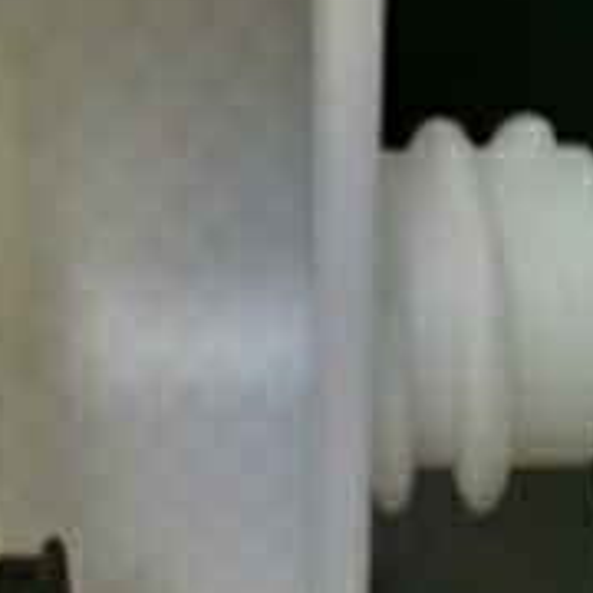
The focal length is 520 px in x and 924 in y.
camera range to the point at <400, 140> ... 8.3 cm.
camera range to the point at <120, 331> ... 9.0 cm.
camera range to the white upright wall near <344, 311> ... 4.2 cm.
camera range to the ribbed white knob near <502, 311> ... 4.9 cm.
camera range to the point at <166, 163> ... 8.4 cm.
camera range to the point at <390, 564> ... 9.9 cm.
